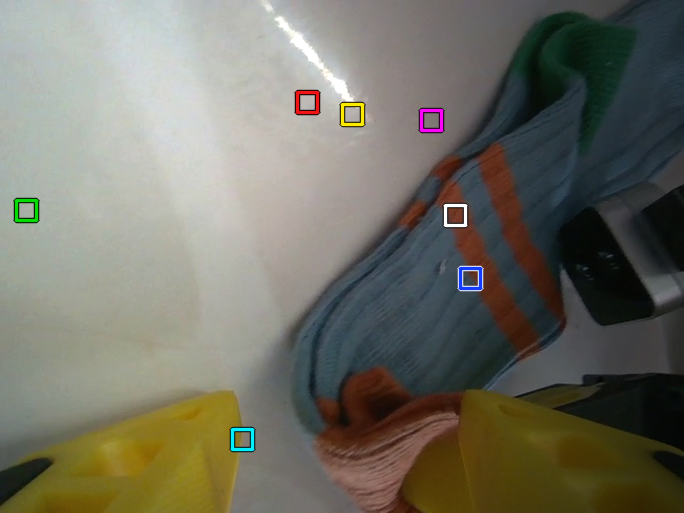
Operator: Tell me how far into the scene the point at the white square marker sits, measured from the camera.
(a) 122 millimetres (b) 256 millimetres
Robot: a
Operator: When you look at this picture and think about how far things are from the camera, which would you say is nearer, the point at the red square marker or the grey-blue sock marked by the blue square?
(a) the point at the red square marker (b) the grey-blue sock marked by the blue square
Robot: a
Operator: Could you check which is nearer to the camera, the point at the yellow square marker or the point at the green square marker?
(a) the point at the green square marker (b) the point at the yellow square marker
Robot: a
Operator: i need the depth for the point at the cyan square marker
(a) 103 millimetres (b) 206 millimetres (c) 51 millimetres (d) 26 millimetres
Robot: a
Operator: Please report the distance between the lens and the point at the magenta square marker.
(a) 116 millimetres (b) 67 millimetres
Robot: a
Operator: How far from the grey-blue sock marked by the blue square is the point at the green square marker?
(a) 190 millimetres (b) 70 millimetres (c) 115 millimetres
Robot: c
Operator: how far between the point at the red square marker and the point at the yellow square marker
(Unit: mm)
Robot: 13 millimetres
